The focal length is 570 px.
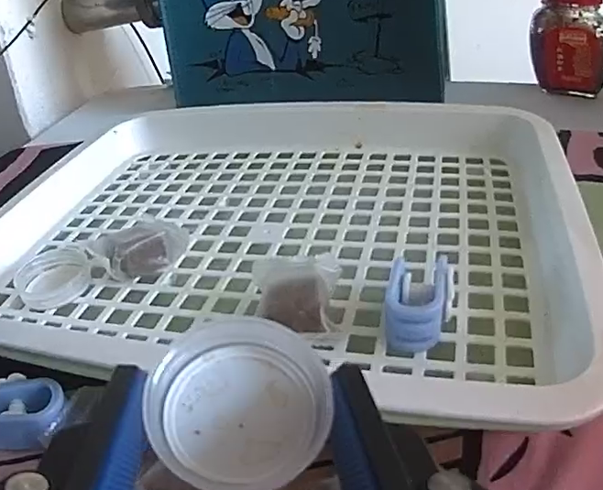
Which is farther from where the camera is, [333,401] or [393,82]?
[393,82]

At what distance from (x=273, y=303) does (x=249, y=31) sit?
338 mm

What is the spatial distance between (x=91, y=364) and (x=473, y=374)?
0.138m

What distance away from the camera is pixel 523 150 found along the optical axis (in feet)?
1.062

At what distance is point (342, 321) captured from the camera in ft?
0.754

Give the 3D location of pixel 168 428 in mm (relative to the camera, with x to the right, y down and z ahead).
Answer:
(-29, 40, 116)

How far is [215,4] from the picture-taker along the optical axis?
18.70 inches

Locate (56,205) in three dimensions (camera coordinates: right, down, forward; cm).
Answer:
(-15.6, -2.5, 33.4)

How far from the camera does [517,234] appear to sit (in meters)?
0.270

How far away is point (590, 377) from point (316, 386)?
9.5 centimetres

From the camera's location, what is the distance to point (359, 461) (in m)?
0.090

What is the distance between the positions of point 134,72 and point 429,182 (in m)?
0.556

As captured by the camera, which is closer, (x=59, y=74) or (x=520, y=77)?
(x=59, y=74)

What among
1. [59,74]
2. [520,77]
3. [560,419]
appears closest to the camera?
[560,419]

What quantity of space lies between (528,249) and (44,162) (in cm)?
38.6

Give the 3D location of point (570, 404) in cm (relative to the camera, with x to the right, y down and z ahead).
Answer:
(8.2, 4.7, 15.1)

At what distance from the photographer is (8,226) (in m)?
0.295

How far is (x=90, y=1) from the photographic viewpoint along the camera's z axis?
1.886 feet

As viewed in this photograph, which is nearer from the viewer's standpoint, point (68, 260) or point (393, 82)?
point (68, 260)

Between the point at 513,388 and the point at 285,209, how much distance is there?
185 mm

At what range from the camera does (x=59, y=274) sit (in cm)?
27.8

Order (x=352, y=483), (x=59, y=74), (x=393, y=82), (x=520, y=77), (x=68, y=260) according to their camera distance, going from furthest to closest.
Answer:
(x=520, y=77)
(x=59, y=74)
(x=393, y=82)
(x=68, y=260)
(x=352, y=483)

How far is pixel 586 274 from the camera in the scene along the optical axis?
0.652 feet
